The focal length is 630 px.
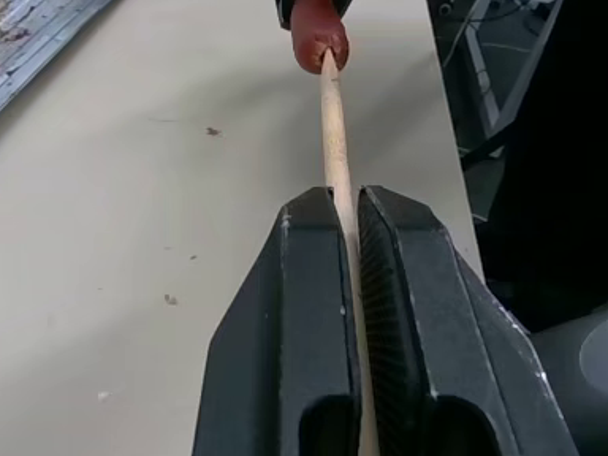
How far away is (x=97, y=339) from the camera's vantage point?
0.631 feet

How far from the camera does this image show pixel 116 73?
0.965ft

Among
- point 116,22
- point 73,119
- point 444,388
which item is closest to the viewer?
point 444,388

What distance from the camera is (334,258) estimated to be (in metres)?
0.074

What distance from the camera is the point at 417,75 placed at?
36.6 centimetres

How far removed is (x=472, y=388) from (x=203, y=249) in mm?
174

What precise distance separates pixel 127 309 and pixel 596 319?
31.0 centimetres

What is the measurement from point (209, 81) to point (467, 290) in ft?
0.844

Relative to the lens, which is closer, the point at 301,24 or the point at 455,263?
the point at 455,263

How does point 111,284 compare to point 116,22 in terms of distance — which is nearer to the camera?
point 111,284

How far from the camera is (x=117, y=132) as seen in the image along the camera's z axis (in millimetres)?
261

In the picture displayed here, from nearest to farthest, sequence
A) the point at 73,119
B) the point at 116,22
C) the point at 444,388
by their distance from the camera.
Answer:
the point at 444,388
the point at 73,119
the point at 116,22

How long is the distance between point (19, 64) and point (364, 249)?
9.50 inches

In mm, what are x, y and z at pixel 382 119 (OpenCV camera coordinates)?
(41, -57, 323)

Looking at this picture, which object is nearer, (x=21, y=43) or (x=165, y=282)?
(x=165, y=282)

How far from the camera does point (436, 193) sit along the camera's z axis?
11.41 inches

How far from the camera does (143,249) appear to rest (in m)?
0.220

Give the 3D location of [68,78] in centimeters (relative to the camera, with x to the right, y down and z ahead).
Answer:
(-10.8, -6.9, 28.1)

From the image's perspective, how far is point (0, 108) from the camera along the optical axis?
0.806ft

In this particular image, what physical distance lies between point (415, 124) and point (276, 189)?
0.350 feet

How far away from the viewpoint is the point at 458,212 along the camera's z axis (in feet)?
0.932

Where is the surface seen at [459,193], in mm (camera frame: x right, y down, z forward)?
(73, -16, 295)
